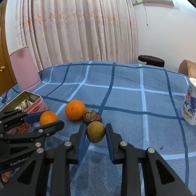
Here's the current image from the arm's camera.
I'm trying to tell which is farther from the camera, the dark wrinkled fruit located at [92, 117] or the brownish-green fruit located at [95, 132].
The dark wrinkled fruit.

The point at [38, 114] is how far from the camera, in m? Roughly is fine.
0.14 m.

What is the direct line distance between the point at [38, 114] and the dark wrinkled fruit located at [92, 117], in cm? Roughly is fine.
10 cm.

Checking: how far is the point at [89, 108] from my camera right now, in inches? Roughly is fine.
9 in.

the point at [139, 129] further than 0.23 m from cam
Nope.

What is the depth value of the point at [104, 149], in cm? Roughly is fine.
14 cm.

